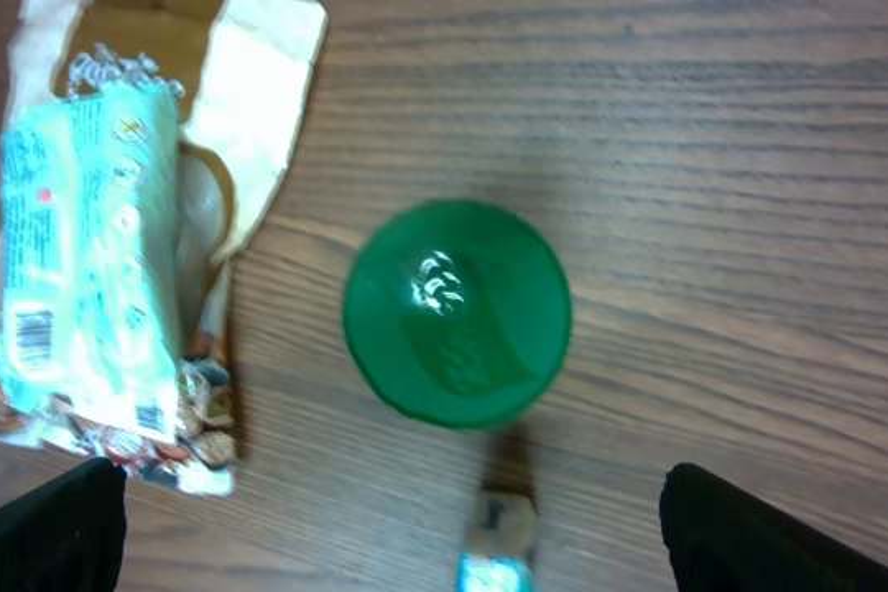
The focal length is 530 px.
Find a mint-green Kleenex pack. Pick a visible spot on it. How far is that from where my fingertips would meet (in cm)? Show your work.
Where the fingertips would meet: pixel (404, 489), depth: about 9.5 cm
Mint-green Kleenex pack: pixel (91, 326), depth: about 19.6 cm
Forward = object depth - fingertip depth = 19.6 - 9.5 = 10.1 cm
Right of the fingertips: about -11.6 cm
Down from the fingertips: about -2.3 cm
Distance = sqrt(forward^2 + right^2 + down^2) = sqrt(10.1^2 + (-11.6)^2 + (-2.3)^2) = 15.6 cm
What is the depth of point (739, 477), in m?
0.216
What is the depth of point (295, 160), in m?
0.242
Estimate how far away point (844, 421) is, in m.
0.206
